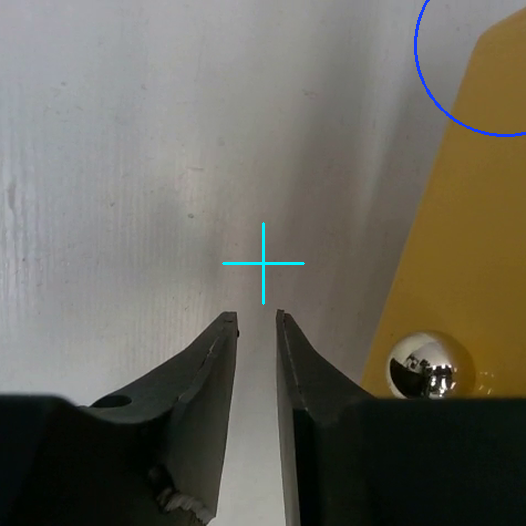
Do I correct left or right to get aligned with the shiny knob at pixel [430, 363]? right
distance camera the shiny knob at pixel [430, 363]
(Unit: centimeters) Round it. 11
